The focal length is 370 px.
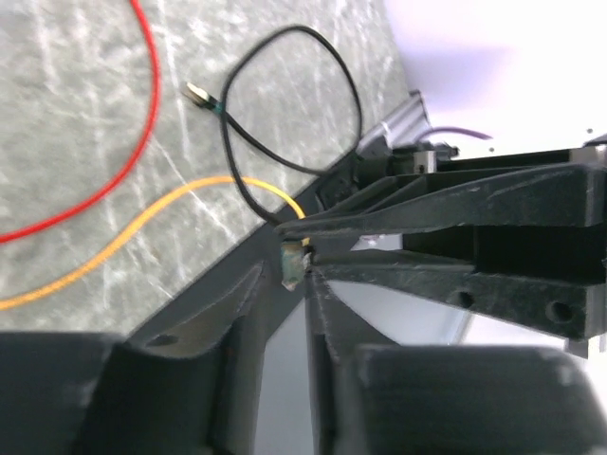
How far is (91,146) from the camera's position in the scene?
30.0 centimetres

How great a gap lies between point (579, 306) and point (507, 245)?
36 mm

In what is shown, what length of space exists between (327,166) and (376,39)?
26.7 cm

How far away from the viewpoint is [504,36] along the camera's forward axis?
0.599 m

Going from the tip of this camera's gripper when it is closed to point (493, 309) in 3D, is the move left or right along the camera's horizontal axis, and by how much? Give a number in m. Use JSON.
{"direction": "right", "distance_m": 0.081}

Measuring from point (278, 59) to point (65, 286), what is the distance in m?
0.342

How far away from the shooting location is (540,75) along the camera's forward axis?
23.78 inches

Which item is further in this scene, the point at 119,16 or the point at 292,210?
the point at 292,210

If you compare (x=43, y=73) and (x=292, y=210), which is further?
(x=292, y=210)

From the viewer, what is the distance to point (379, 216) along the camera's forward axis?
0.516ft

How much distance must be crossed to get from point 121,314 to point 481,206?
295mm

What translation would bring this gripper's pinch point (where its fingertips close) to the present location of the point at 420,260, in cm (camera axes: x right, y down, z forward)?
(5.7, -0.5, 1.1)

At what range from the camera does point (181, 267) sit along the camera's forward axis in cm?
35.8

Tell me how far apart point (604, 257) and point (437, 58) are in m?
0.653

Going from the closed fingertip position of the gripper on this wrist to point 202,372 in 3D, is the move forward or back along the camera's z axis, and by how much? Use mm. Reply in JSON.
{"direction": "back", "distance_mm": 75}

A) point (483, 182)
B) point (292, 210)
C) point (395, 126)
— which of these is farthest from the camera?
point (395, 126)

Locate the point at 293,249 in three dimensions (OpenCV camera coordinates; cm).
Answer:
(-0.4, 0.9, 16.6)

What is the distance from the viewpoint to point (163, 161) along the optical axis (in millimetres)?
345

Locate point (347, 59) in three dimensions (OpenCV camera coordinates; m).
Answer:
(0.069, -0.259, 0.561)

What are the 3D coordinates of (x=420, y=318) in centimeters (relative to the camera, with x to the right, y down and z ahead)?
(23.0, 17.1, 71.7)

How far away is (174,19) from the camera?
35.4 cm

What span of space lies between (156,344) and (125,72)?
321 millimetres

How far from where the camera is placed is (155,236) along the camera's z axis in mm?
338

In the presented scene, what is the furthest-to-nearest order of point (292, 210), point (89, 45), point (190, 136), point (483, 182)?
1. point (292, 210)
2. point (190, 136)
3. point (89, 45)
4. point (483, 182)

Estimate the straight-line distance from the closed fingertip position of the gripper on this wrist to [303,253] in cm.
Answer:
2.0

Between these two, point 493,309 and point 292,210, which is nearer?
point 493,309

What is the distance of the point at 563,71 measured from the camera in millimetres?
584
